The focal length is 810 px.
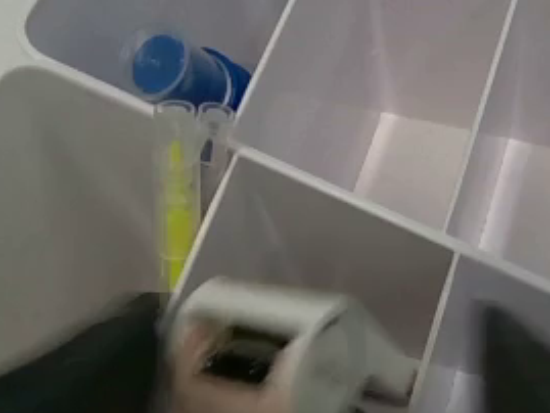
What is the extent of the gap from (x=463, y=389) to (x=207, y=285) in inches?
4.79

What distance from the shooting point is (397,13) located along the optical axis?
26.1 centimetres

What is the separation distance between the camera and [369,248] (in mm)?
192

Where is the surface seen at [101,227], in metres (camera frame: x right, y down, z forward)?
(-0.042, 0.005, 0.202)

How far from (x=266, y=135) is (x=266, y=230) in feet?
0.078

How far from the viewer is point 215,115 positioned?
17.6 cm

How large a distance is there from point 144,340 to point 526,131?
0.193 meters

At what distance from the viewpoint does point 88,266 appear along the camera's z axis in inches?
8.04

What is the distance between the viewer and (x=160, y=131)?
17.5cm

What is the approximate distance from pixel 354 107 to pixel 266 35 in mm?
47

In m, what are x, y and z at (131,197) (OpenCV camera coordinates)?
(-0.034, -0.002, 0.197)

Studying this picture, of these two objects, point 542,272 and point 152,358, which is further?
point 542,272

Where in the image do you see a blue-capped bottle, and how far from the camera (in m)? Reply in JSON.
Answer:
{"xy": [174, 66], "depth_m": 0.181}

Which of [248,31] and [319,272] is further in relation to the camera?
[248,31]

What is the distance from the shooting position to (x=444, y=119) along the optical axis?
0.990 ft

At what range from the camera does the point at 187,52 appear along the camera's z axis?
182mm

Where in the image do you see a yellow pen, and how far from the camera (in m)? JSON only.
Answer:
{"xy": [178, 197], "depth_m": 0.171}

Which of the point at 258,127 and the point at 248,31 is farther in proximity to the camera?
the point at 248,31

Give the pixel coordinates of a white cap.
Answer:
(330, 358)

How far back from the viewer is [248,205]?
184mm
